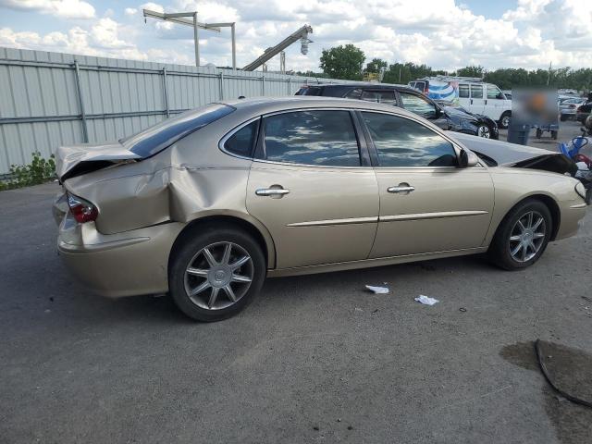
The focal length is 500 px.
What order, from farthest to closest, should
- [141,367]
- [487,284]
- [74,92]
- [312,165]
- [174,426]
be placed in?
[74,92] → [487,284] → [312,165] → [141,367] → [174,426]

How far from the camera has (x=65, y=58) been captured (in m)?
10.0

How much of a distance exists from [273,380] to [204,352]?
22.0 inches

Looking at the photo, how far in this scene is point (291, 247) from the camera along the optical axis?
381 cm

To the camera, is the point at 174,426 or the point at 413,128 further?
the point at 413,128

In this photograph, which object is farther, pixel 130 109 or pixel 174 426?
pixel 130 109

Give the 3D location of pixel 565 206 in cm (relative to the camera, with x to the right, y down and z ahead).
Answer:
(271, -15, 499)

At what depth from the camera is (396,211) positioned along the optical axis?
4.10m

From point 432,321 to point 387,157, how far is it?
1.37 meters

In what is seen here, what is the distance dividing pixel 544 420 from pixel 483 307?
1459mm

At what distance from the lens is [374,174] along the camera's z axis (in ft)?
13.2

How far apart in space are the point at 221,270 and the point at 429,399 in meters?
1.66

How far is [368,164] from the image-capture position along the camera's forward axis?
4039mm

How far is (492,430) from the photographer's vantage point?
2625mm

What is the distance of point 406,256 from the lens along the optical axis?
14.3 ft

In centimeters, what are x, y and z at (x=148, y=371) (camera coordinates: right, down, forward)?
(-92, 93, 310)

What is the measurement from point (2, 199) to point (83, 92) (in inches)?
142

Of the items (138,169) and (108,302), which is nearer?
(138,169)

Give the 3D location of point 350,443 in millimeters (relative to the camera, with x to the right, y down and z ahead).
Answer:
(273, 1117, 2508)

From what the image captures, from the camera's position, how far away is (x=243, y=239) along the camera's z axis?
3.62 m

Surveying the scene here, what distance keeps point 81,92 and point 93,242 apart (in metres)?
8.37

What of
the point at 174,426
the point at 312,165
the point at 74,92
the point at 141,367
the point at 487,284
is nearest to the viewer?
the point at 174,426

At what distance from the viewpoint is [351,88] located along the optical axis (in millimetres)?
9906
